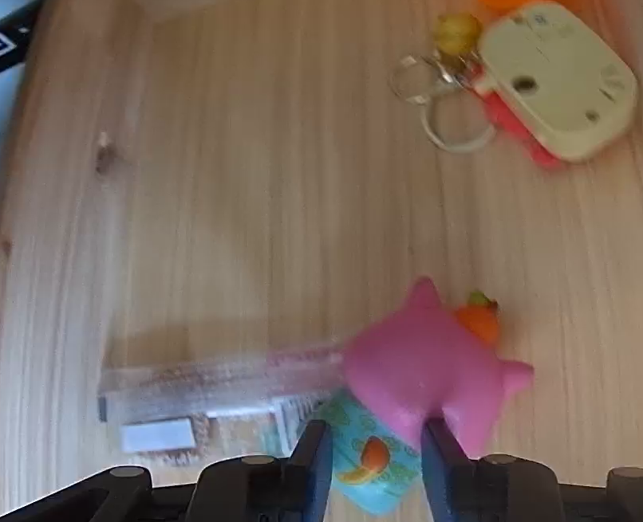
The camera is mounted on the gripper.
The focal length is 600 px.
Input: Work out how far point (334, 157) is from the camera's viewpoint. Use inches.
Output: 9 inches
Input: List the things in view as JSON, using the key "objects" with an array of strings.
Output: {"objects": ["pink toy with pointed ears", "clear plastic package", "cream keychain item with metal rings", "black gripper fingers", "light wooden surface"]}
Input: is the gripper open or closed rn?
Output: Open
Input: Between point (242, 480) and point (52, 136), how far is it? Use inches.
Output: 7 inches
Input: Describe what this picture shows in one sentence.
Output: A wrist-camera view of black gripper fingers near a pink toy with pointed ears and a clear plastic package, with a cream-colored keychain item farther back on a light wooden surface.
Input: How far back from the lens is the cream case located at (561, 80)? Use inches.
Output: 7 inches
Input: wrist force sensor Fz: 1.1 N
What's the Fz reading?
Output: 1.1 N
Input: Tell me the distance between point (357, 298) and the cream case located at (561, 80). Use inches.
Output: 4 inches
